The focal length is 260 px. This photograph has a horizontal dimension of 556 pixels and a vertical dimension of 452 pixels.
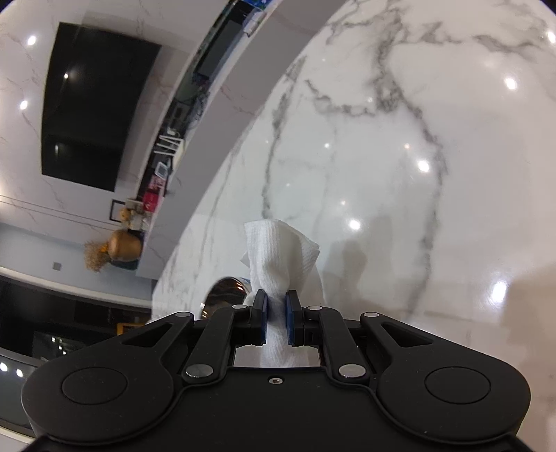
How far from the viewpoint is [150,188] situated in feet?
6.46

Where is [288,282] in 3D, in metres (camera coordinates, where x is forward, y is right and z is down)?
(0.137, 0.006, 0.025)

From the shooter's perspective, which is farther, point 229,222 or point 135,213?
point 135,213

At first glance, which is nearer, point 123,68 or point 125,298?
point 123,68

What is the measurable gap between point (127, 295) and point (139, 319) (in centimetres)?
57.3

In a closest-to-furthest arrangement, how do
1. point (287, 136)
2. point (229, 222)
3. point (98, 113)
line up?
point (287, 136) < point (229, 222) < point (98, 113)

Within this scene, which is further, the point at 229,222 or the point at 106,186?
the point at 106,186

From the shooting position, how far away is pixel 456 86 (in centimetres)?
14.3

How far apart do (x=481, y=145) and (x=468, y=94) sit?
47 millimetres

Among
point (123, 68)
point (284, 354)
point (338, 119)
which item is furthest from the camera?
point (123, 68)

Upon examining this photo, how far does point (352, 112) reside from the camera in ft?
0.78

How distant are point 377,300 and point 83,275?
9.801ft

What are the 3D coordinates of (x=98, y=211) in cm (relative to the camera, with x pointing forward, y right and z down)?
(198.3, -164.0, -21.2)

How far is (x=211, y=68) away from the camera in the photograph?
145.1 centimetres

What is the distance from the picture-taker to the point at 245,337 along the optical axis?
9.6 centimetres

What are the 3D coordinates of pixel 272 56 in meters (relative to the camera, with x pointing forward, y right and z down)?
(1.098, -0.021, -0.898)

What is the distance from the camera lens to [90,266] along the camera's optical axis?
2.21 meters

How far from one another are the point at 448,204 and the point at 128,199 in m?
2.33

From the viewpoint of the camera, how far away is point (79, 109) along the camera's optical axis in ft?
3.80

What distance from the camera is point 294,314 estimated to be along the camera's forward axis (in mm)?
101

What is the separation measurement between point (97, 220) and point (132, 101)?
1.35 meters

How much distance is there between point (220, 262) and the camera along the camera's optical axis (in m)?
0.42

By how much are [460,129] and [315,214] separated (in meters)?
0.16
